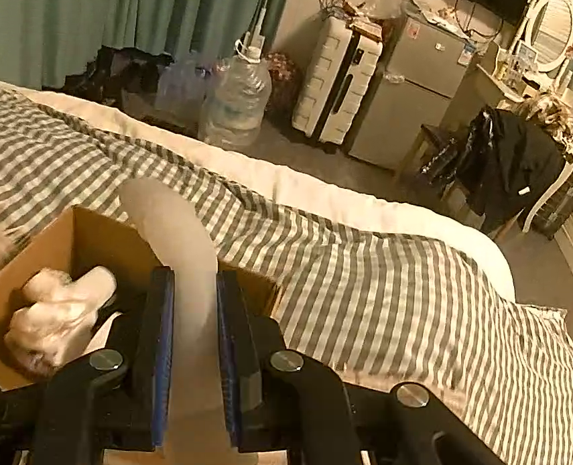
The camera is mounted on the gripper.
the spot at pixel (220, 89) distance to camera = 1630 mm
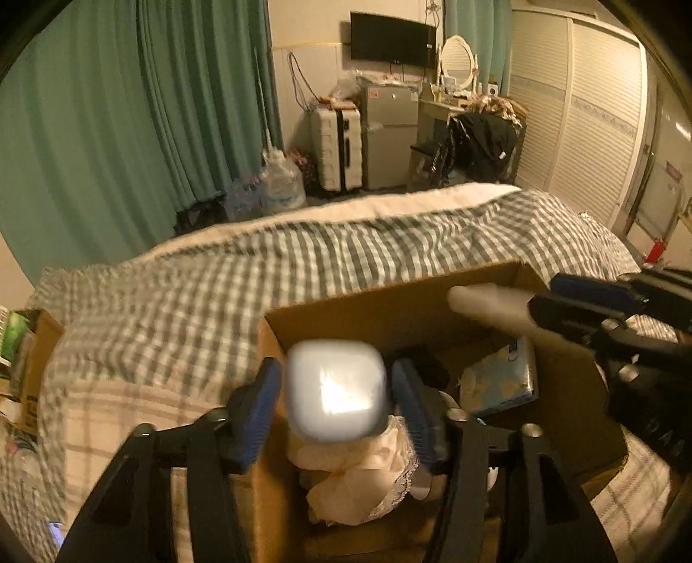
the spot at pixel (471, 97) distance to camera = 1548 mm
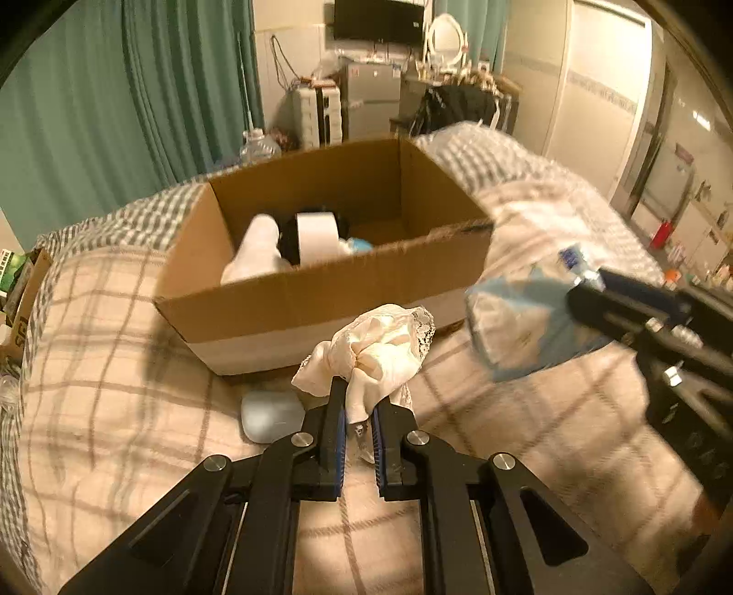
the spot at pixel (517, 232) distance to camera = 251 mm
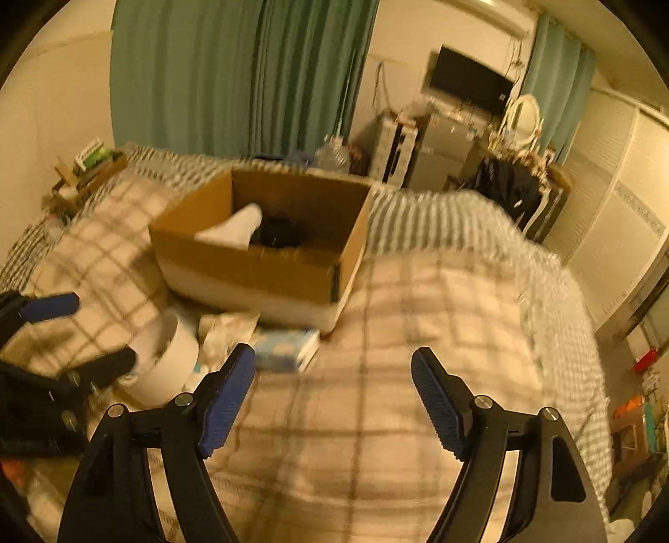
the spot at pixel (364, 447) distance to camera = 138 mm
